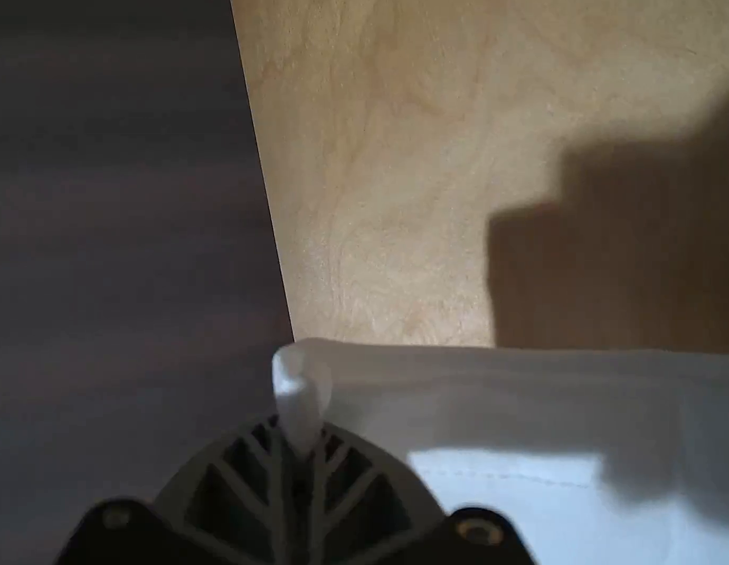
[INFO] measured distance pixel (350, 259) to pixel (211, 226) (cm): 58.2
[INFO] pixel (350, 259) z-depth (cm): 24.2
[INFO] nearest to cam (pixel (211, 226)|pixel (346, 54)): pixel (346, 54)
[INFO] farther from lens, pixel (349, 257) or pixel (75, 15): pixel (75, 15)
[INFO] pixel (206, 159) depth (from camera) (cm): 77.4
